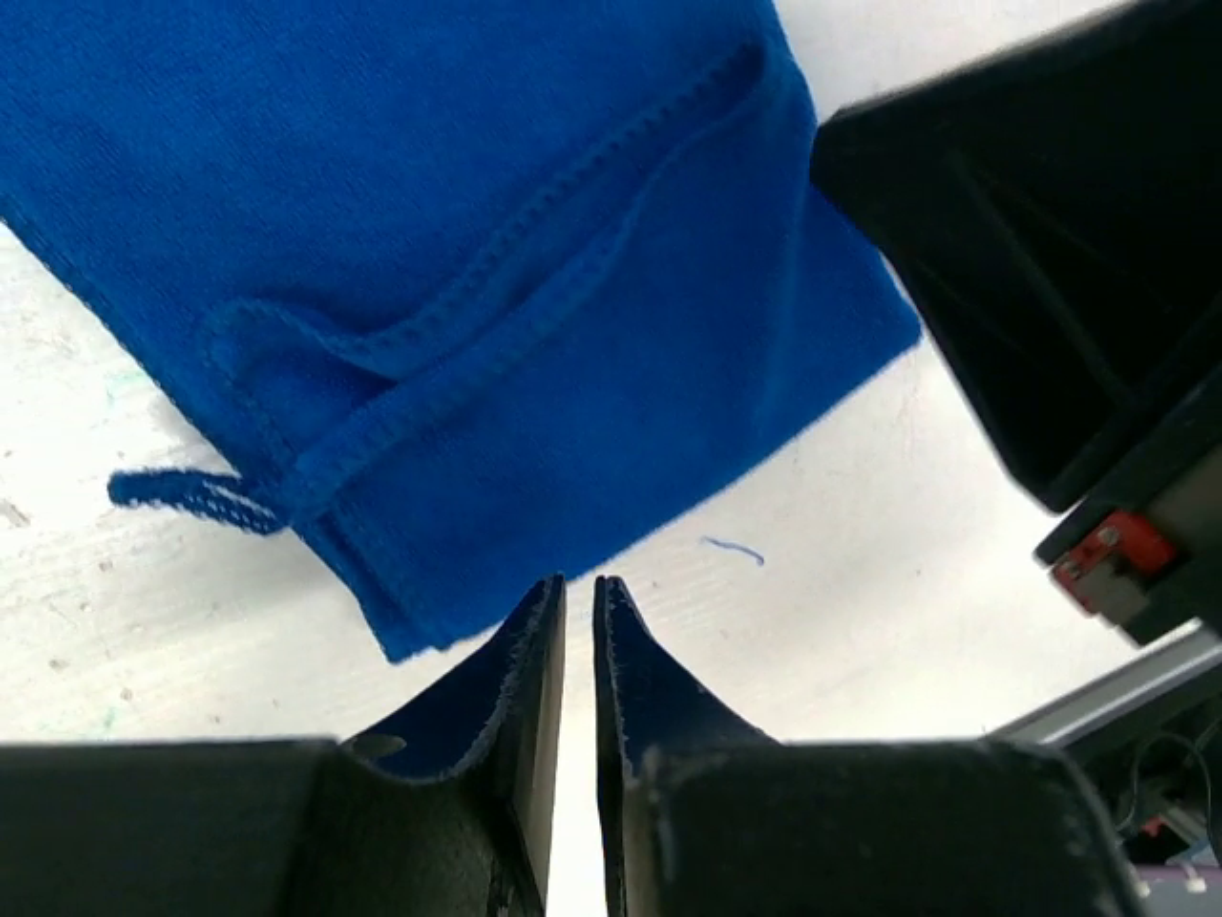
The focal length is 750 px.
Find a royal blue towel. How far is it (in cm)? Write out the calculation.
Location: (489, 276)
Edges: (111, 329), (915, 329)
Size in the image = 915 - 111 = 804 px
Real size: about 17.8 cm
Depth = focal length * real size / size in the image = 750 * 17.8 / 804 = 16.6 cm
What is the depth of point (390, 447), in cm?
15.6
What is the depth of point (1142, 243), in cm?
8.9
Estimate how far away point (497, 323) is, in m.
0.15
